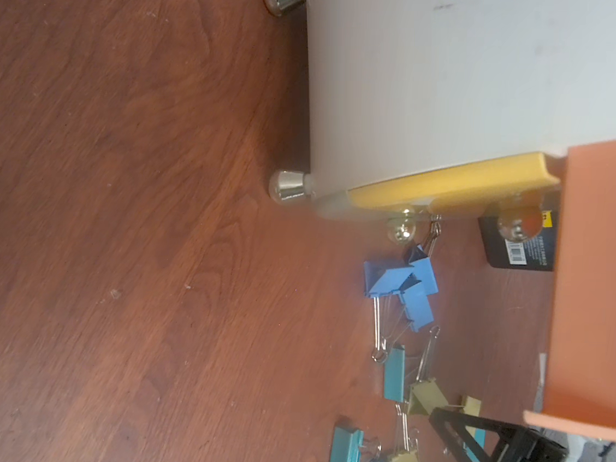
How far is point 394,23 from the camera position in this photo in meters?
0.168

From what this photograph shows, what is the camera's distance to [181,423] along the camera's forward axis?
0.709 ft

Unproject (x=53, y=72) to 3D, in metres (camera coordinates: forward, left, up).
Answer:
(0.177, 0.126, 0.072)

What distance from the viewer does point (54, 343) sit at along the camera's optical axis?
0.169 metres

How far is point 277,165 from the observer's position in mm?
278

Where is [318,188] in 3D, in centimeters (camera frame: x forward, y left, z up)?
(22.2, -0.5, 2.2)

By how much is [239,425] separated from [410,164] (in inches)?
7.88

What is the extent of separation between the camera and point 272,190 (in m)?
0.262

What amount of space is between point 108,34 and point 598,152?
223mm

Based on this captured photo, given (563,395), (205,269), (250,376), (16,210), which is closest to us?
(563,395)

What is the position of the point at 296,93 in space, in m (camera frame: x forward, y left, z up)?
(0.292, 0.011, 0.096)

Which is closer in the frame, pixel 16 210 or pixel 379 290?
pixel 16 210

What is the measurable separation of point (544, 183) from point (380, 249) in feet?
0.742

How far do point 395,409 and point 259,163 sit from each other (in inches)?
11.06

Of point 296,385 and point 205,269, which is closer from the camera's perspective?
point 205,269

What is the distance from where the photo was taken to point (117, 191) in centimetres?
19.5

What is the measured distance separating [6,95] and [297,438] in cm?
28.3

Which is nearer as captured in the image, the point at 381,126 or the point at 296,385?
the point at 381,126

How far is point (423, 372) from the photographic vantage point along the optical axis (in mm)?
426

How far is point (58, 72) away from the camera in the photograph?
0.178m

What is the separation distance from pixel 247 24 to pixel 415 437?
0.416 m

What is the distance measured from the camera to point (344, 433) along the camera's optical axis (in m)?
0.314

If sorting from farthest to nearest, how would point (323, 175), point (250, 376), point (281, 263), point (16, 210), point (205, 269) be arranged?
1. point (281, 263)
2. point (250, 376)
3. point (205, 269)
4. point (323, 175)
5. point (16, 210)
